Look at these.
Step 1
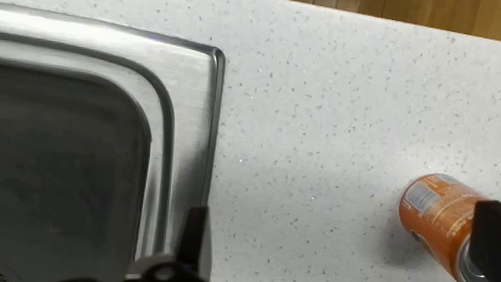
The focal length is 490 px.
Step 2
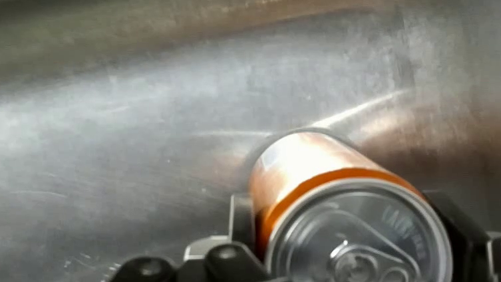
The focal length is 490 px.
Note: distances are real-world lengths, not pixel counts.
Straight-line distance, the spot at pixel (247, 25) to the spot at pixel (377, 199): 0.112m.
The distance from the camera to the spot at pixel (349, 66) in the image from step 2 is 0.216m.
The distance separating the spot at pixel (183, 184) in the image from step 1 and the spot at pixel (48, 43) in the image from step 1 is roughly 0.141m.
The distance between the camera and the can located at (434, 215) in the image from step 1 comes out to 0.338m.
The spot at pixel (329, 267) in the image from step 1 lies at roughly 0.406m from the camera.
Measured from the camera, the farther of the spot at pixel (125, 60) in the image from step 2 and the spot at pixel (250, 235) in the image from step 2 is the spot at pixel (125, 60) in the image from step 2.
